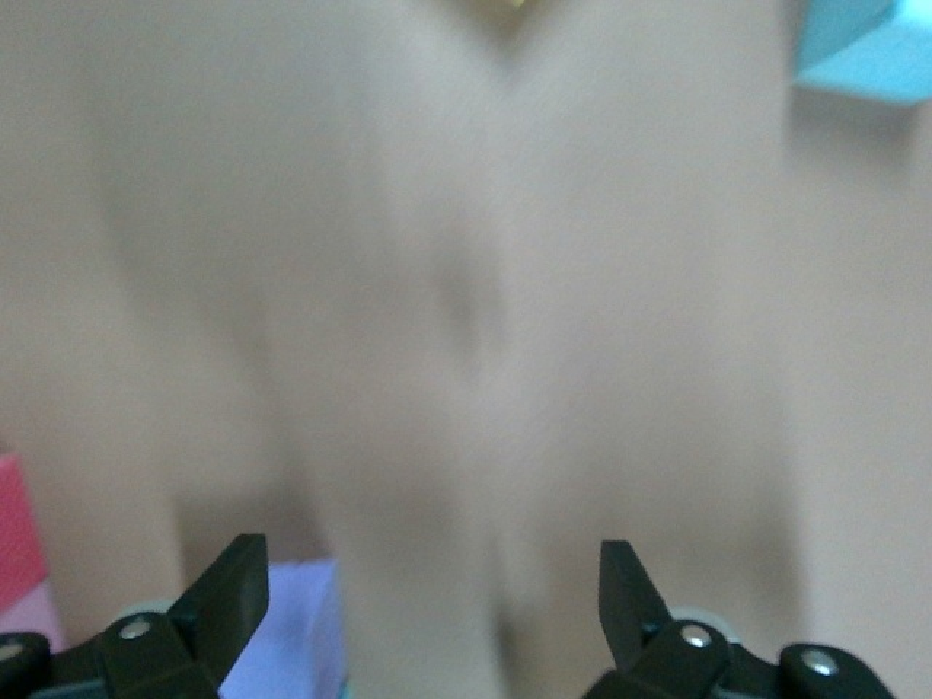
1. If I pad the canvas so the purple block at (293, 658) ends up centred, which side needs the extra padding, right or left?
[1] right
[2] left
2
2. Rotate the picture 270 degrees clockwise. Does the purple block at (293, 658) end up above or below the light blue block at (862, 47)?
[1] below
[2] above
1
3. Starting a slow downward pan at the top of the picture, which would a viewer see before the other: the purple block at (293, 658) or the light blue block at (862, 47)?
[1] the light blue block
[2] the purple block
1
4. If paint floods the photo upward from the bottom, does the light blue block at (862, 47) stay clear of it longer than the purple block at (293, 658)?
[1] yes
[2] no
1
